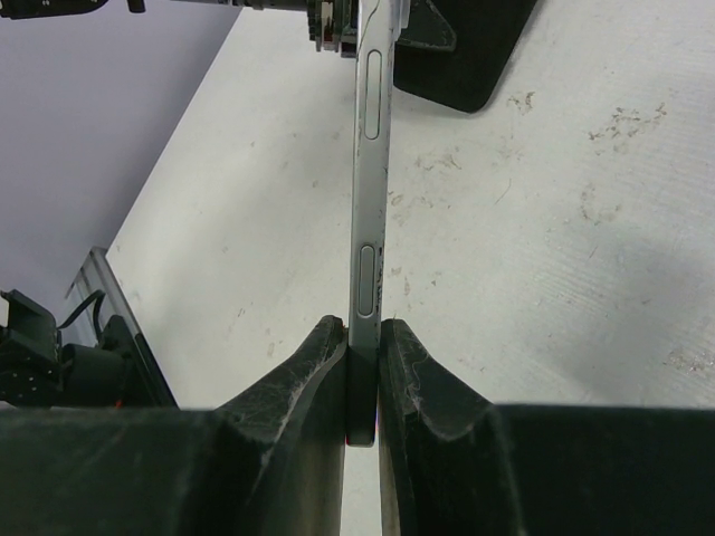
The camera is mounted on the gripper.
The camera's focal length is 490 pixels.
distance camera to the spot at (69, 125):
65.4 centimeters
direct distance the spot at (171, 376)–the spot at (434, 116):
34.4 centimeters
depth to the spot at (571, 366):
23.2 centimeters
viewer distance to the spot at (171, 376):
47.6 centimeters
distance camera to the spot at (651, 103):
24.7 centimeters
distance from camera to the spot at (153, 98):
69.5 centimeters
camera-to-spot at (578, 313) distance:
23.8 centimeters
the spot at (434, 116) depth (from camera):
35.1 centimeters
